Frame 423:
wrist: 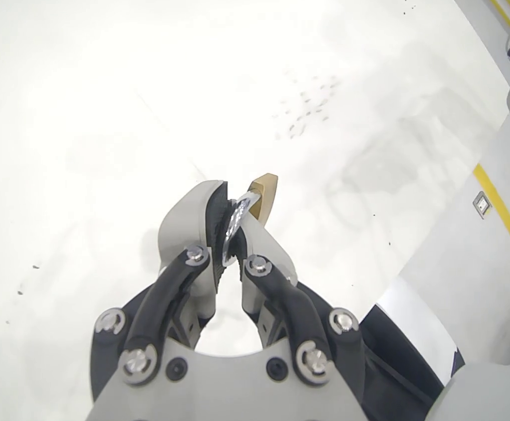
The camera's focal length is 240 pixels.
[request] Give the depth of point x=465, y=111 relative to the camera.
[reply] 15.3 inches
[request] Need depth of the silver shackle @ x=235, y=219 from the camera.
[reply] 4.3 inches
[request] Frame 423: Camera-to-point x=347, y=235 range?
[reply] 11.1 inches
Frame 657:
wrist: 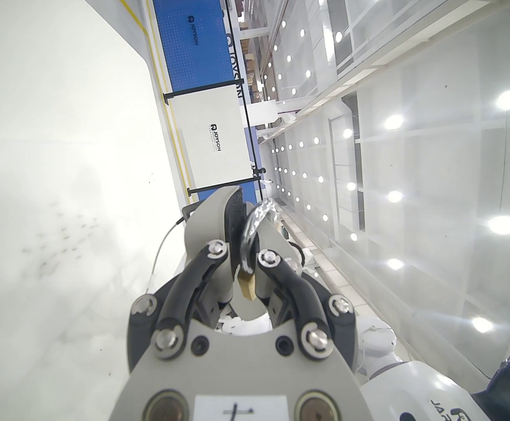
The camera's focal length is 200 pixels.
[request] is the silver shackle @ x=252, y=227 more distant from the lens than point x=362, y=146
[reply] No
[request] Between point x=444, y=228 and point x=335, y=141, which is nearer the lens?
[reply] Point x=444, y=228
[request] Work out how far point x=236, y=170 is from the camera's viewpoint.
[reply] 121.8 inches
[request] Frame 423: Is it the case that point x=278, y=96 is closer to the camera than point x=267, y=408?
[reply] No
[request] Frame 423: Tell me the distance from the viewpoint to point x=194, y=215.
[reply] 3.9 inches
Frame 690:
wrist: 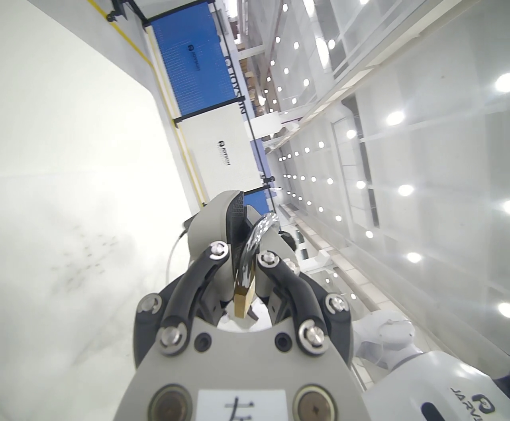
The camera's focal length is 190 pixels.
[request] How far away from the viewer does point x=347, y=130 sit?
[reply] 192.1 inches
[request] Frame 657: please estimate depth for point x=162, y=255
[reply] 19.0 inches
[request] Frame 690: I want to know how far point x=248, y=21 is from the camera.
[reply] 227.2 inches
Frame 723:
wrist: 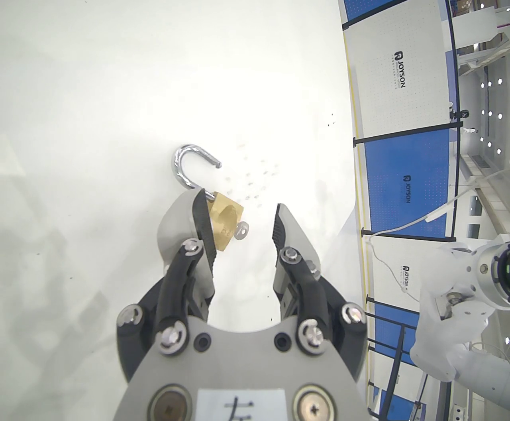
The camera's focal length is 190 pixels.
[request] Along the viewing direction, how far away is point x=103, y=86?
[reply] 4.2 inches
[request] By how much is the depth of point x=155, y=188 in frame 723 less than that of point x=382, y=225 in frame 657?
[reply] 178.2 inches
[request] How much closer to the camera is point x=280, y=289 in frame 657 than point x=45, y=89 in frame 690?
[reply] 5.7 inches
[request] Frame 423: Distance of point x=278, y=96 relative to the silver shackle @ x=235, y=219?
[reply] 8.2 inches
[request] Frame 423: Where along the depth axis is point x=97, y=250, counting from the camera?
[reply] 7.6 inches
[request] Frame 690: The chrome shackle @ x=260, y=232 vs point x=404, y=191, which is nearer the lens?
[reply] The chrome shackle @ x=260, y=232
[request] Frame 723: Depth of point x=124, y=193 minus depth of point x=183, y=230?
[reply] 1.1 inches
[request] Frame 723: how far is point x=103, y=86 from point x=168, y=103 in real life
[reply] 1.6 inches
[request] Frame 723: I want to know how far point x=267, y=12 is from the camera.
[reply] 8.3 inches
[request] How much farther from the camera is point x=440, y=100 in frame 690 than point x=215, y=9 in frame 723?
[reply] 102.9 inches
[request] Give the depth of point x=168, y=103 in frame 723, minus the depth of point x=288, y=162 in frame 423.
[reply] -5.0 inches
